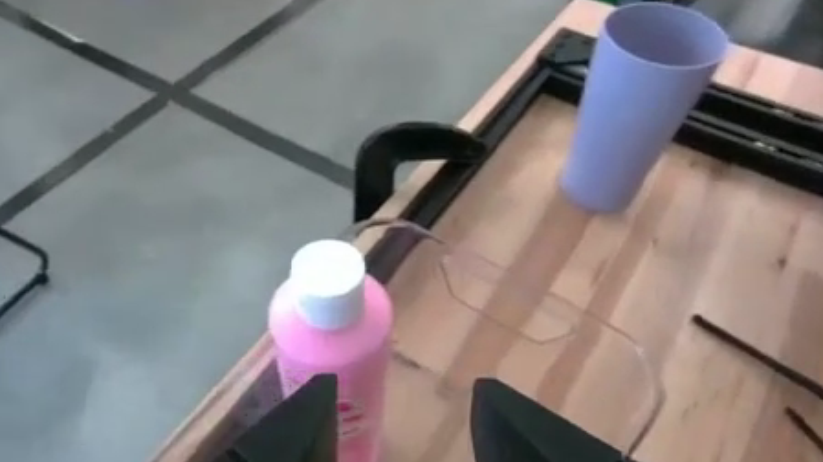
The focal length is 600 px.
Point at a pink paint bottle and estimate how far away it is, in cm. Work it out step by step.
Position in the image: (332, 318)
Opposite edges: (277, 363), (387, 363)
Size in the image = 387 - 277 = 110 px
Real size: about 4.4 cm
Distance = focal length * real size / size in the image = 600 * 4.4 / 110 = 24.0 cm
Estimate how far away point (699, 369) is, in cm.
37.9
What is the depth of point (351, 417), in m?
0.263
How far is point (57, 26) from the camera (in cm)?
218.8
